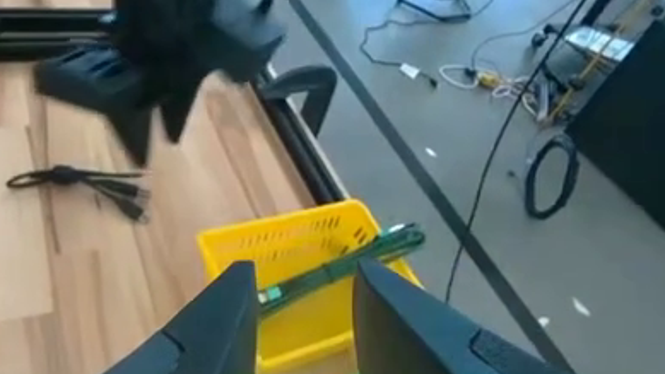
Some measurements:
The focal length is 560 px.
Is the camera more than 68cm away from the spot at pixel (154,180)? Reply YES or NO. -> NO
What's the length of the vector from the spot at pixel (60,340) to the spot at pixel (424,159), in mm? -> roughly 1793mm
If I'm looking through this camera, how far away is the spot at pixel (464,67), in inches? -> roughly 104.8in
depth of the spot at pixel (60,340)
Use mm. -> roughly 369mm
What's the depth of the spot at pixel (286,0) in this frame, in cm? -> roughly 262.0cm
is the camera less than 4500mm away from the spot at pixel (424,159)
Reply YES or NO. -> YES
